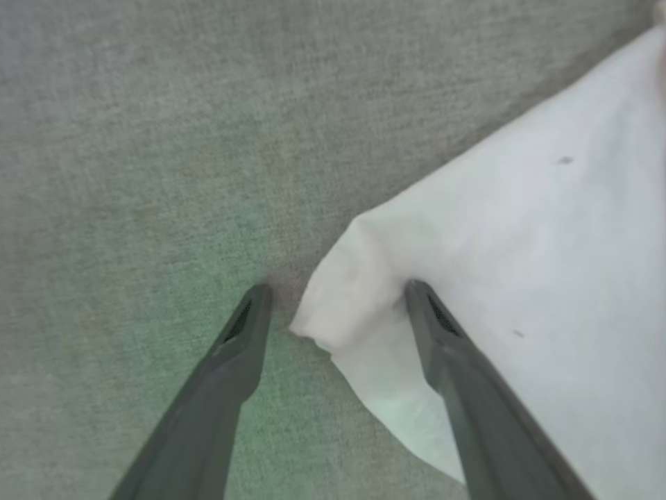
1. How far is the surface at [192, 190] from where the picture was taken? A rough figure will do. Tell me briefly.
Approximately 10 centimeters.
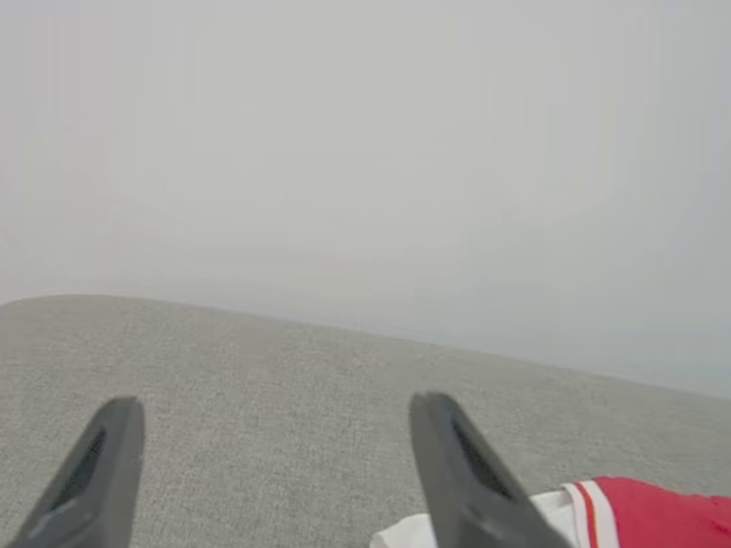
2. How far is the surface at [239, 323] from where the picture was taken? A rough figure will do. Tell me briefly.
Approximately 47 centimeters.
